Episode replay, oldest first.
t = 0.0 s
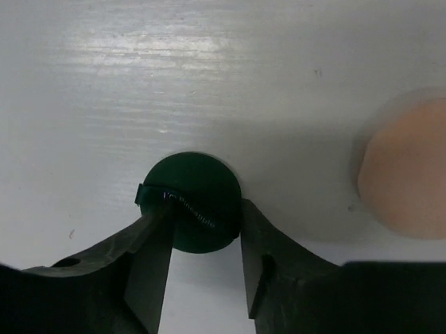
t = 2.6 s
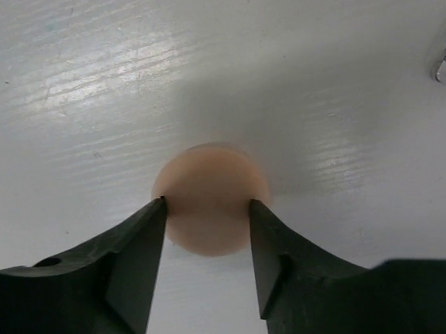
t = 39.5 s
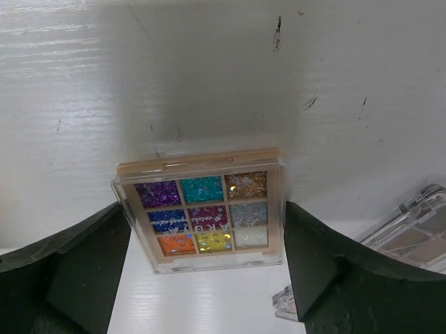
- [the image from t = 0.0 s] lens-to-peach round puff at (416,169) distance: 132 mm
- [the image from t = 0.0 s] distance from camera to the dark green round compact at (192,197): 143 mm
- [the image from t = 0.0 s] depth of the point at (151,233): 100 mm
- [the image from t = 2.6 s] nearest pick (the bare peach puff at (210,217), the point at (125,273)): the point at (125,273)
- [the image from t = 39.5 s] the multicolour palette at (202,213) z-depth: 148 mm
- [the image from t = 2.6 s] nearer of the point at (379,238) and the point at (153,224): the point at (153,224)
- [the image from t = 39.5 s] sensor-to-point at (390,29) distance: 99 mm
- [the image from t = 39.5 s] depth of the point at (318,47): 102 mm
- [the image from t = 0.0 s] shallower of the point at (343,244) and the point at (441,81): the point at (441,81)
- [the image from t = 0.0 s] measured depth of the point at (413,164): 131 mm
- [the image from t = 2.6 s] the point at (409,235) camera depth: 168 mm
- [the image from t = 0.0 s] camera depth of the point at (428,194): 135 mm
